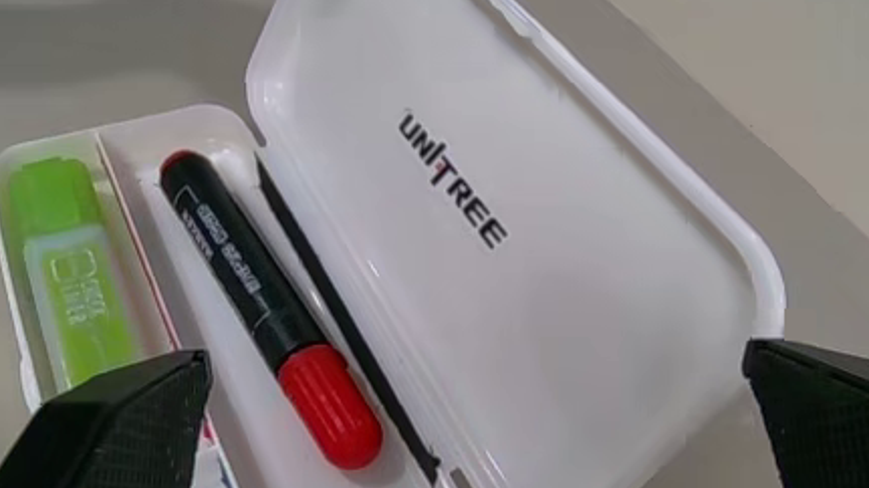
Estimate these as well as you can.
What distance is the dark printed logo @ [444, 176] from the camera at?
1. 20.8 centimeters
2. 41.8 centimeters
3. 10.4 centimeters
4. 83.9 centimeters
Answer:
1
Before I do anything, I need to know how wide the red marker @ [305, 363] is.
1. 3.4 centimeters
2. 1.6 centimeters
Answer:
2
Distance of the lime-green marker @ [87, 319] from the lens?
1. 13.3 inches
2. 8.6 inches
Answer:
2
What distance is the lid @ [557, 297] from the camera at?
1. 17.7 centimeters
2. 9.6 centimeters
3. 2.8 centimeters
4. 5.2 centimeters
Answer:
1
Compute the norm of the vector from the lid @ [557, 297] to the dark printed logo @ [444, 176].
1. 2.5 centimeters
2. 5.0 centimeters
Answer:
2
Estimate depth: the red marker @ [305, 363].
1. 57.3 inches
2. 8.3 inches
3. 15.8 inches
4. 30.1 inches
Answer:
2
